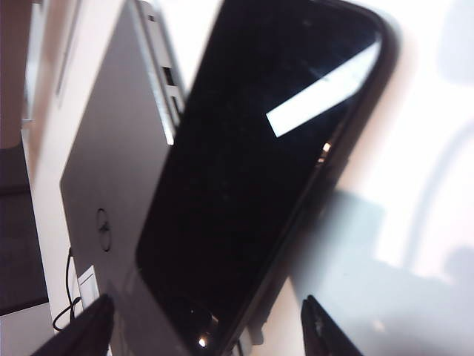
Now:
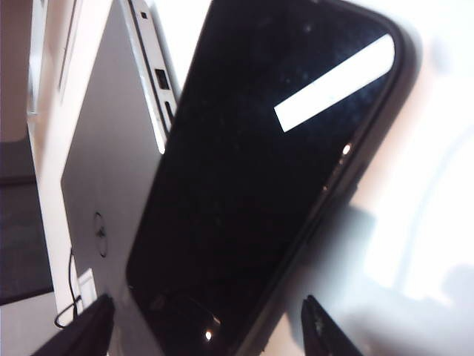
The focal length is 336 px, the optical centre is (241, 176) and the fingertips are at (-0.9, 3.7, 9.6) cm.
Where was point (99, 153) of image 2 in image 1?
[104, 150]
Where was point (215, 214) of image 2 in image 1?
[224, 191]
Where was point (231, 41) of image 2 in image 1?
[238, 36]
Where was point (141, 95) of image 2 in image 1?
[149, 91]
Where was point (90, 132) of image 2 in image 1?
[95, 131]
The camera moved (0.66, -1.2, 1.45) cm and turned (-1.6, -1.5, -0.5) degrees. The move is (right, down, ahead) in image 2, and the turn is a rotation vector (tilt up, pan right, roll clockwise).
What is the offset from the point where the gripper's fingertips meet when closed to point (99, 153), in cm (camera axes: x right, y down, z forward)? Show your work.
In image 1: (104, 150)
Lens distortion: small
Without the rotation = (104, 150) rotated by (1.6, 1.5, 0.5) degrees = (114, 140)
Shift in x = 114 − 99 = 15 px
Pixels from centre = 114 − 241 = -127 px
Depth = (focal length × move right − pixels from centre × move ahead) ÷ shift = (336 × 0.66 − (-127) × 1.45) ÷ 15 = (221.76 − (-184.15)) ÷ 15 = 405.91 ÷ 15 = 27.1 cm
Right of the camera = (x − centre x) × depth ÷ focal length = (99 − 241) × 27.1 ÷ 336 = -11.5 cm
Down from the camera = (y − centre y) × depth ÷ focal length = (153 − 176) × 27.1 ÷ 336 = -1.9 cm
From the fingertips = (right, down, depth) − fingertips = (-11.5, -1.9, 27.1) − (-0.9, 3.7, 9.6) = (-10.6, -5.6, 17.5) cm
Between the fingers? no
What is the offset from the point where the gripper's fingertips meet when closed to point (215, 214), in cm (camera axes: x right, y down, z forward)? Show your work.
In image 1: (224, 191)
Lens distortion: small
Without the rotation = (224, 191) rotated by (1.6, 1.5, 0.5) degrees = (233, 181)
Shift in y = 181 − 214 = -33 px
Pixels from centre = 181 − 176 = 5 px
Depth = (focal length × move down − pixels from centre × move ahead) ÷ shift = (336 × (-1.2) − 5 × 1.45) ÷ (-33) = (-403.2 − 7.25) ÷ (-33) = -410.45 ÷ (-33) = 12.4 cm
Right of the camera = (x − centre x) × depth ÷ focal length = (215 − 241) × 12.4 ÷ 336 = -1.0 cm
Down from the camera = (y − centre y) × depth ÷ focal length = (214 − 176) × 12.4 ÷ 336 = 1.4 cm
From the fingertips = (right, down, depth) − fingertips = (-1.0, 1.4, 12.4) − (-0.9, 3.7, 9.6) = (-0.1, -2.3, 2.8) cm
Between the fingers? no
